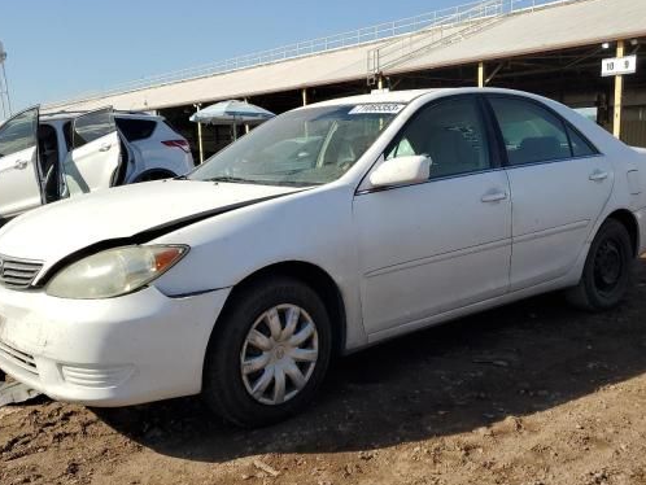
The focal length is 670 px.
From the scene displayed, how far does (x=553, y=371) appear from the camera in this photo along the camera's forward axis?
12.1ft

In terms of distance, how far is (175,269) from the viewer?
268cm

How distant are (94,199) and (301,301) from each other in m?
1.35

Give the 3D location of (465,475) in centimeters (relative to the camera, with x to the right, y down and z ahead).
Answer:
(55, 91, 258)

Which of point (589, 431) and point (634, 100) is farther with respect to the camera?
point (634, 100)

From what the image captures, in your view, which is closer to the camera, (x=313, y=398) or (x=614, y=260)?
(x=313, y=398)

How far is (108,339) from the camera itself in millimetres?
2572

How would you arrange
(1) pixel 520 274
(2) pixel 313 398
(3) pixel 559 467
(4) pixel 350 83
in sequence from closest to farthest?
(3) pixel 559 467, (2) pixel 313 398, (1) pixel 520 274, (4) pixel 350 83

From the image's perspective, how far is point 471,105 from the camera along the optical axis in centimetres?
400

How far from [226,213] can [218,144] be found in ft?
120

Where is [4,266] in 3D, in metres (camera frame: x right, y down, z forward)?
(-1.46, 0.11, 3.04)

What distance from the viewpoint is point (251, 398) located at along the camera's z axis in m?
2.90

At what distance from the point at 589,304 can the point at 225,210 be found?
9.35 feet

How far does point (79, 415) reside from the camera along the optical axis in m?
3.25

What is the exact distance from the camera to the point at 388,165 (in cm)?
328

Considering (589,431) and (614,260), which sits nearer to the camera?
(589,431)

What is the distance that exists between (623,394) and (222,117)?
53.0 feet

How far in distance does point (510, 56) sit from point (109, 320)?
52.3 ft

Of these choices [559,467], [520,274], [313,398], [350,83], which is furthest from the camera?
[350,83]

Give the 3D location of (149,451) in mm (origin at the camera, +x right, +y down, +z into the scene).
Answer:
(-750, 907, 2863)

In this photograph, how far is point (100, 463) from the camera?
2.78m

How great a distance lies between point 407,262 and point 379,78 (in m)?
18.4

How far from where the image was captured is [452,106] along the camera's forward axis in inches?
153
